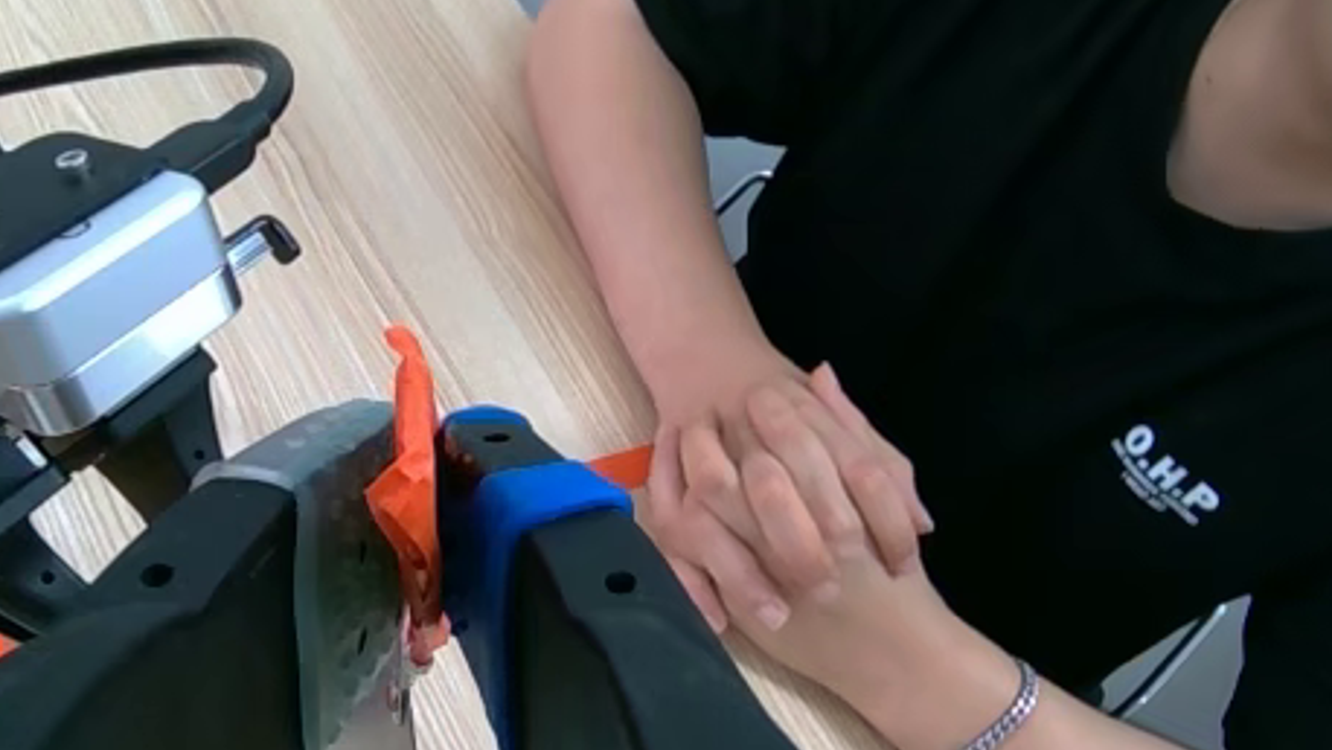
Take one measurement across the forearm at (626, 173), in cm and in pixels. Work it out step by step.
Actual size ≈ 7.9 cm
Opposite edges: (561, 198), (700, 146)
Apparent size = √((700 − 561)² + (198 − 146)²) = 148 px
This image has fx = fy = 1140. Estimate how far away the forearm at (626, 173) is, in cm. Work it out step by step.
Distance = focal length × actual size / apparent size = 1140 × 7.9 / 148 = 60.9 cm
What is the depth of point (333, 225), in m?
0.548
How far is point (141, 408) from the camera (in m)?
0.243
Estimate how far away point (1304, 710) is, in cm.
51.4
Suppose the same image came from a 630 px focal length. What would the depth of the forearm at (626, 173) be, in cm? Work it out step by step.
Distance = focal length × actual size / apparent size = 630 × 7.9 / 148 = 33.6 cm
